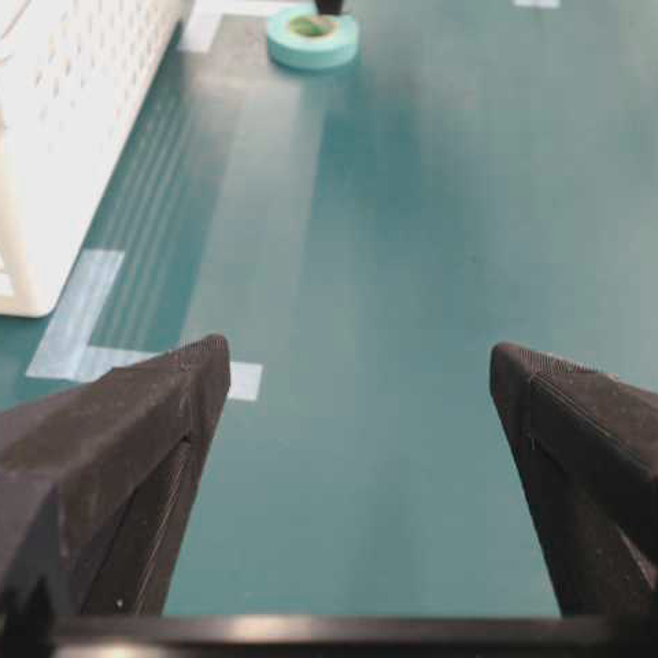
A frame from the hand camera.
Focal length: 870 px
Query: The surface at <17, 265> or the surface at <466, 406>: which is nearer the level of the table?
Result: the surface at <466, 406>
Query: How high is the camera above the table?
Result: approximately 0.258 m
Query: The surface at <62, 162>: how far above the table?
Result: approximately 0.053 m
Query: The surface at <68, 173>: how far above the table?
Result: approximately 0.045 m
